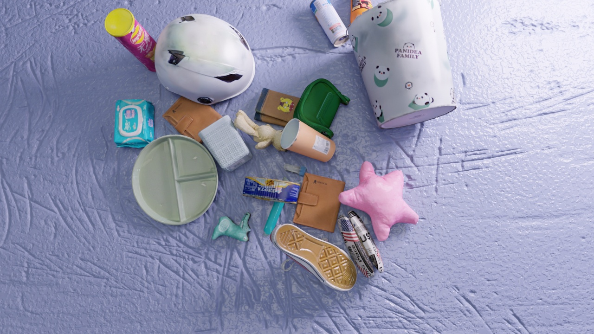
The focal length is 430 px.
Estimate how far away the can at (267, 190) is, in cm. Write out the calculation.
Opposite edges: (243, 185), (298, 193)
Actual size ~ 13.7 cm
Size in pixels = sqrt((298 - 243)**2 + (193 - 185)**2) = 56 px
Depth = focal length * actual size / size in pixels = 430 * 13.7 / 56 = 105.2 cm
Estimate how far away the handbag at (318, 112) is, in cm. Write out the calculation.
Opposite edges: (332, 84), (311, 127)
Actual size ~ 12.2 cm
Size in pixels = sqrt((332 - 311)**2 + (127 - 84)**2) = 48 px
Depth = focal length * actual size / size in pixels = 430 * 12.2 / 48 = 109.3 cm
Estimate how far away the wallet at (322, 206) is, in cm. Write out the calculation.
Opposite edges: (325, 177), (312, 227)
Actual size ~ 13.0 cm
Size in pixels = sqrt((325 - 312)**2 + (227 - 177)**2) = 52 px
Depth = focal length * actual size / size in pixels = 430 * 13.0 / 52 = 107.5 cm
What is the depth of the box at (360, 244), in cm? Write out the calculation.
Opposite edges: (341, 214), (372, 276)
Actual size ~ 16.5 cm
Size in pixels = sqrt((372 - 341)**2 + (276 - 214)**2) = 69 px
Depth = focal length * actual size / size in pixels = 430 * 16.5 / 69 = 102.8 cm
